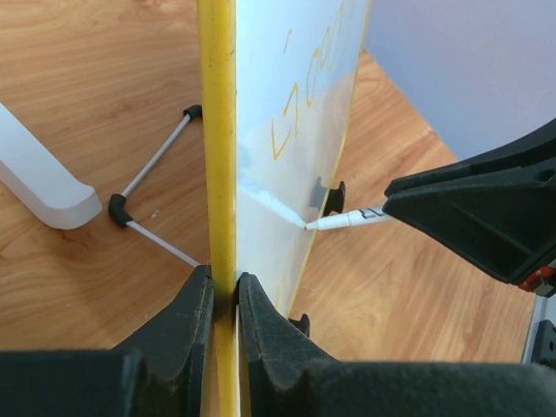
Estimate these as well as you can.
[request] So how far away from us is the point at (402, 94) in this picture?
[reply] 72.0 centimeters.
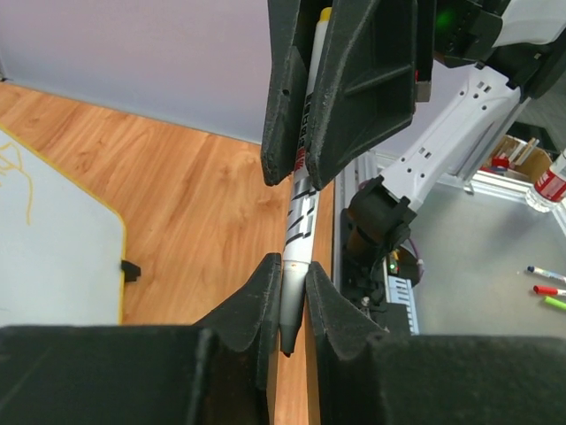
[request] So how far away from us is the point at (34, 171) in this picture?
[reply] 41.8 centimeters.
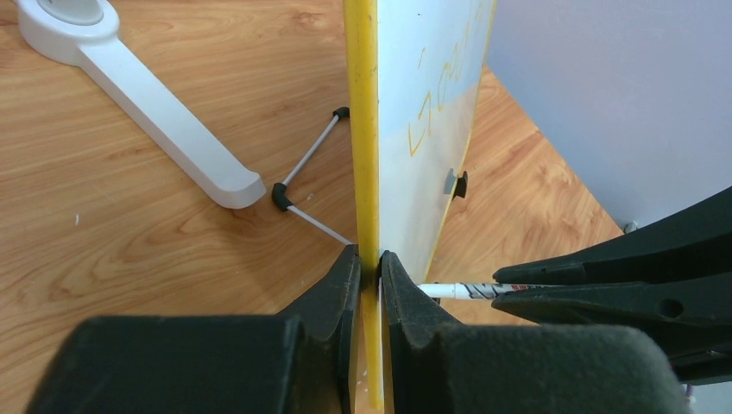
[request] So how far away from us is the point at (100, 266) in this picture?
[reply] 22.0 centimeters.
